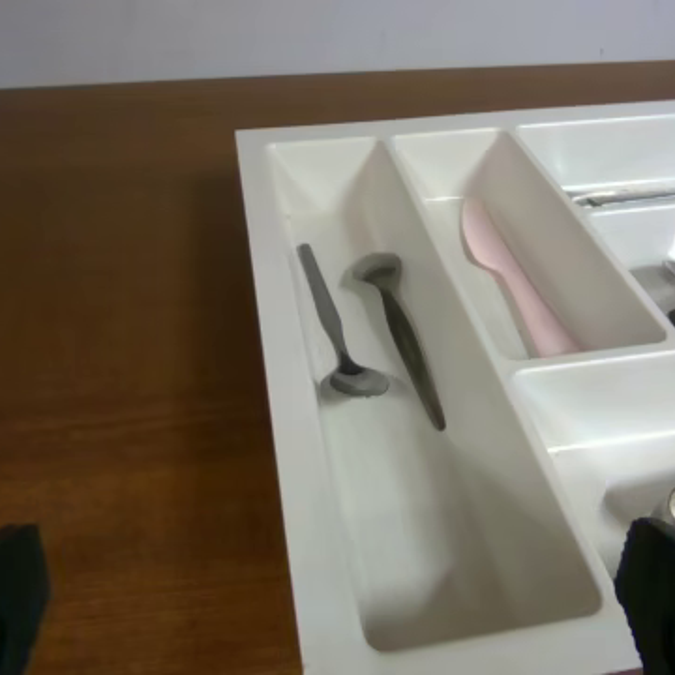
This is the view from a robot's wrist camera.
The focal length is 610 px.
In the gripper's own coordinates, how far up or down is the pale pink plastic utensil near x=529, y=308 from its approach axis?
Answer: 6.2 cm down
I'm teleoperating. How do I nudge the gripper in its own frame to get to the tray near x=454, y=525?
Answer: 4.8 cm right, then 10.6 cm down, then 11.9 cm forward
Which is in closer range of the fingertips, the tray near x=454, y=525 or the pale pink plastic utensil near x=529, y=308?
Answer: The tray
